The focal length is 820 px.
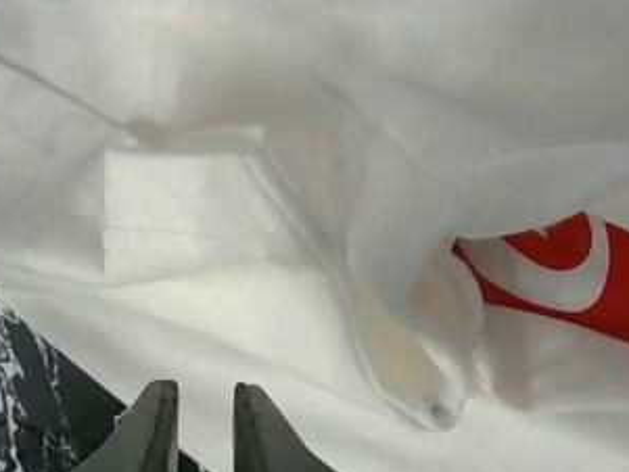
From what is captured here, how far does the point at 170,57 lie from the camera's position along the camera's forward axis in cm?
20.4

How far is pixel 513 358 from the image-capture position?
0.547 feet

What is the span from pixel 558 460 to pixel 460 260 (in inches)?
1.87

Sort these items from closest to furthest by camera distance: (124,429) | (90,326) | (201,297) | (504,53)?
1. (124,429)
2. (504,53)
3. (201,297)
4. (90,326)

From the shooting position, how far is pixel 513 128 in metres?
0.151

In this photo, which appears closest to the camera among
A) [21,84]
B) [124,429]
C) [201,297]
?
[124,429]

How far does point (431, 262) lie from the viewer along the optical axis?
0.161m

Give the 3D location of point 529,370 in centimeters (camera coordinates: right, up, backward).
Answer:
(4.2, -2.7, -16.5)

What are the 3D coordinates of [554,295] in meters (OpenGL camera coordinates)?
(0.047, -0.012, -0.168)

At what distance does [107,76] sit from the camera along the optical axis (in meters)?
0.226

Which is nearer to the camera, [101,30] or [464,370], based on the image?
[464,370]

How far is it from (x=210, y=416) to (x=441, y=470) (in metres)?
0.084

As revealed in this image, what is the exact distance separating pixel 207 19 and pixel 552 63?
0.082m

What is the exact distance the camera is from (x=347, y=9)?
168 millimetres

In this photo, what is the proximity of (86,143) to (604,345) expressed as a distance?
154mm

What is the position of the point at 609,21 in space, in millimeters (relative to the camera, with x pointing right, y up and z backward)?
(47, 34, -141)

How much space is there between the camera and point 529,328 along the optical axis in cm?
17.0

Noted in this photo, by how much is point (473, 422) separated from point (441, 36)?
8.4cm

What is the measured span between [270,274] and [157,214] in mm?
30

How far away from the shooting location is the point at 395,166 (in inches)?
6.32

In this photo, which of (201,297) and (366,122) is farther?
(201,297)

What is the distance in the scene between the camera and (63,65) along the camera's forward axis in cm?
23.9
